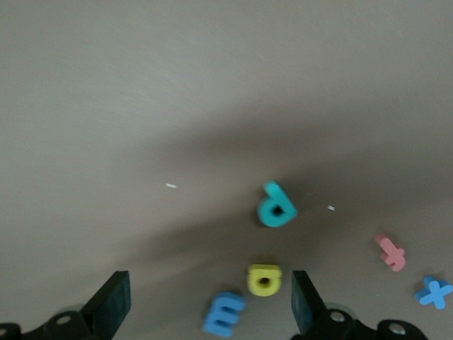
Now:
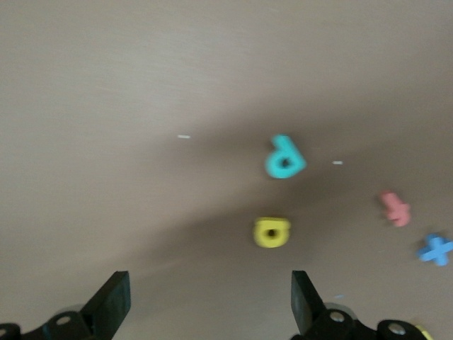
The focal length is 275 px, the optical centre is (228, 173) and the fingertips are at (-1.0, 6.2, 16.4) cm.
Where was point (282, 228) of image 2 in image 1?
[274, 276]
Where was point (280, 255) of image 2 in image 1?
[273, 301]
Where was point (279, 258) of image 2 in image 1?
[273, 305]
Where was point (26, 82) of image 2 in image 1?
out of view
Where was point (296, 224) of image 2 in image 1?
[288, 271]
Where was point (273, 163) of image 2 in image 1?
[265, 211]
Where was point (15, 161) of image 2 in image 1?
out of view
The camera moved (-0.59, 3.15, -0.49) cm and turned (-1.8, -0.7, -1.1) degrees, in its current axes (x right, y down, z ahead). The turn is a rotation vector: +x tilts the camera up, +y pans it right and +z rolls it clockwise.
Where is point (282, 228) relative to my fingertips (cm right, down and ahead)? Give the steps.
Match in image 1: (274, 276)
Lens distortion: small
Corrected for the turn = (274, 276) rotated by (1.8, 0.7, 1.1) degrees = (275, 267)
Disparity in y = 267 − 228 = 39 px
Pixels from centre = 267 − 173 = 94 px
Depth = (focal length × move down − pixels from centre × move ahead) / disparity = (275 × 3.15 − 94 × (-0.49)) / 39 = (866.25 − (-46.06)) / 39 = 912.31 / 39 = 23.4 cm
Right of the camera = (x − centre x) × depth / focal length = (282 − 228) × 23.4 / 275 = 4.6 cm
Down from the camera = (y − centre y) × depth / focal length = (228 − 173) × 23.4 / 275 = 4.7 cm
Offset = (right, down, depth) − fingertips = (4.6, 4.7, 23.4) − (-1.0, 6.2, 16.4) = (5.6, -1.5, 7.0) cm
Between the fingers? no
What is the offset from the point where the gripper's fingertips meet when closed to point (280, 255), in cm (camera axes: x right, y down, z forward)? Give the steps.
Match in image 1: (273, 301)
Lens distortion: small
Corrected for the turn = (273, 301) rotated by (1.8, 0.7, 1.1) degrees = (273, 292)
Disparity in y = 292 − 255 = 37 px
Pixels from centre = 292 − 173 = 119 px
Depth = (focal length × move down − pixels from centre × move ahead) / disparity = (275 × 3.15 − 119 × (-0.49)) / 37 = (866.25 − (-58.31)) / 37 = 924.56 / 37 = 25.0 cm
Right of the camera = (x − centre x) × depth / focal length = (280 − 228) × 25.0 / 275 = 4.7 cm
Down from the camera = (y − centre y) × depth / focal length = (255 − 173) × 25.0 / 275 = 7.5 cm
Offset = (right, down, depth) − fingertips = (4.7, 7.5, 25.0) − (-1.0, 6.2, 16.4) = (5.7, 1.3, 8.6) cm
Between the fingers? no
